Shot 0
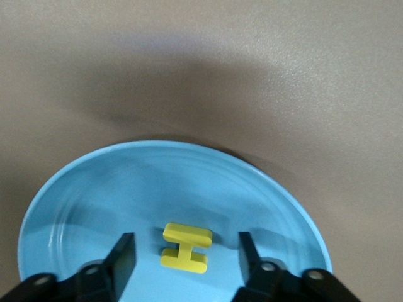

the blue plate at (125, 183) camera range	154 mm
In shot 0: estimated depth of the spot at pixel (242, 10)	125 mm
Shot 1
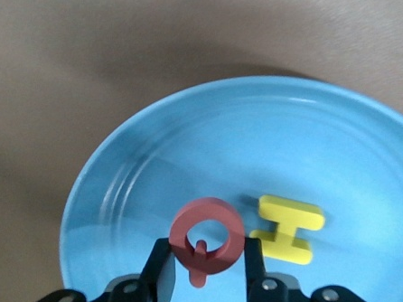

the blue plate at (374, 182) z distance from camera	158 mm
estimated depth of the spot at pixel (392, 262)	171 mm
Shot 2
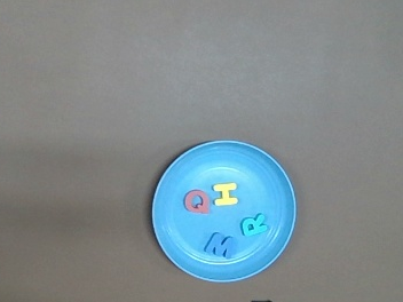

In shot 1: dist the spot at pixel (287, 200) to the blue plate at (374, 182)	41 mm
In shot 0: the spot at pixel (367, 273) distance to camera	162 mm
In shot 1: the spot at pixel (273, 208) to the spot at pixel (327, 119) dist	48 mm
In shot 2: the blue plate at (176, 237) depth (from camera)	622 mm
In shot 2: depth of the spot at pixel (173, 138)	616 mm
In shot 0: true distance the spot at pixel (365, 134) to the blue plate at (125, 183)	145 mm
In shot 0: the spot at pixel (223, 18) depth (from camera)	127 mm
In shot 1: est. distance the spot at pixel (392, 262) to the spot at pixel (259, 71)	117 mm
